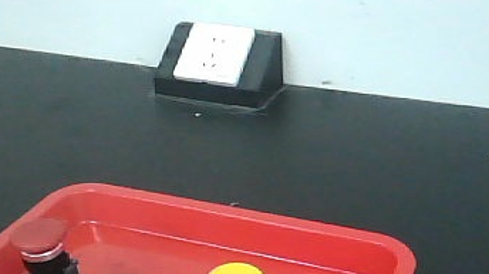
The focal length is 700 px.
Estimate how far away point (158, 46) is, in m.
0.970
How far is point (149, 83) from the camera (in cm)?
93.6
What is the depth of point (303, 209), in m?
0.663
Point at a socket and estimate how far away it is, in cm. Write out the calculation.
Position in the image: (216, 48)
Endpoints: (182, 49), (247, 57)
Apparent size = sqrt((247 - 182)^2 + (57 - 49)^2) = 65 px
Actual size ≈ 8.7 cm
Depth = focal length * actual size / apparent size = 700 * 8.7 / 65 = 93.7 cm
